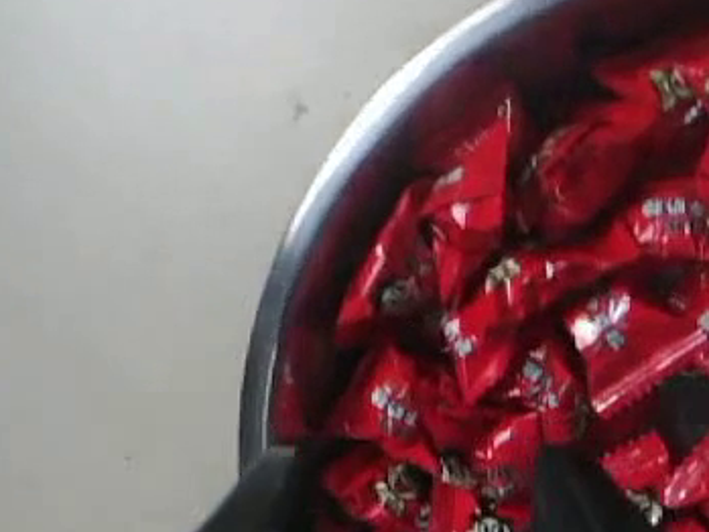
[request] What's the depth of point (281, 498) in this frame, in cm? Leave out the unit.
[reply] 10.1
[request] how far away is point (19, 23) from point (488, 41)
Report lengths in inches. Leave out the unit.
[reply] 6.4
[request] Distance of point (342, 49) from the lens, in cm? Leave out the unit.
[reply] 26.9
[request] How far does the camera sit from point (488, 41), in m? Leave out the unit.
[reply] 0.217
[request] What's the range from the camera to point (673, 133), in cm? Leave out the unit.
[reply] 21.9
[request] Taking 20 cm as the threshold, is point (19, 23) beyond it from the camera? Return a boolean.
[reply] True
